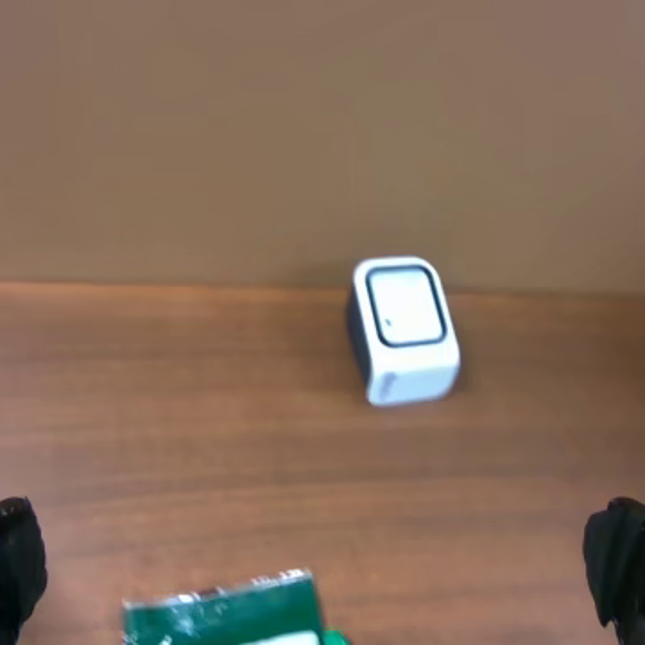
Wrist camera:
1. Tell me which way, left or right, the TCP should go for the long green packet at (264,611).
It's left for the long green packet at (264,611).
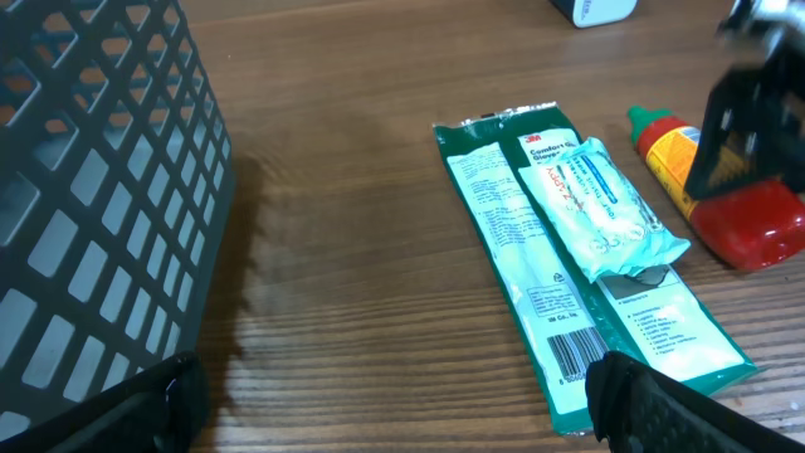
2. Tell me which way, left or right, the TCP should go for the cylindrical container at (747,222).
It's right for the cylindrical container at (747,222).
